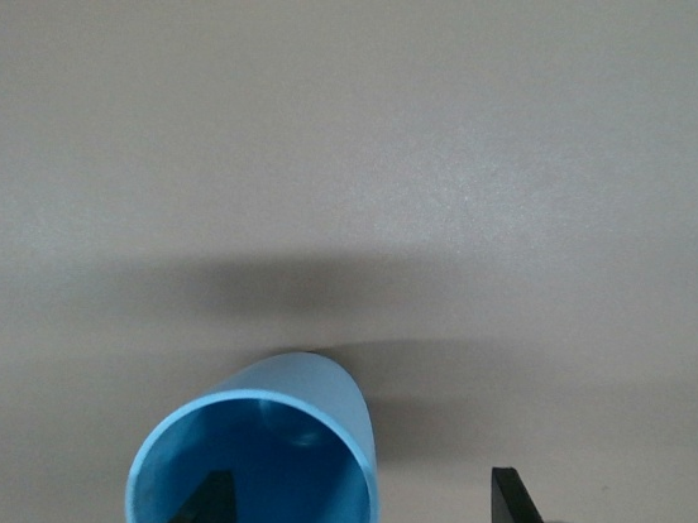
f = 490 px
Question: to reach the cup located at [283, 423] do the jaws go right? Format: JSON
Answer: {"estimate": false}

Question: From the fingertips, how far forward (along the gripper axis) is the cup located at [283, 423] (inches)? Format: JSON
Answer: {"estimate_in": 3.4}

